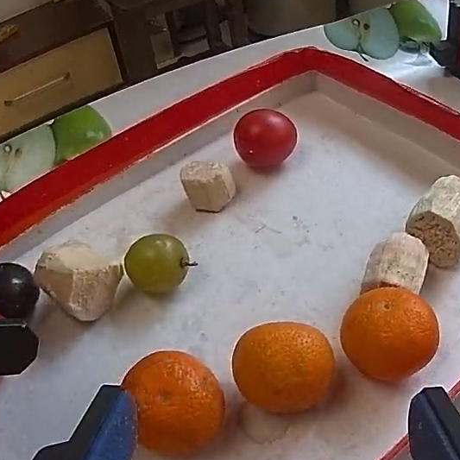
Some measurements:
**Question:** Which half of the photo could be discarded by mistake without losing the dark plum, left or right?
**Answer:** right

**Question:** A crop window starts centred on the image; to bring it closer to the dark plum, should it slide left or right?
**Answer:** left

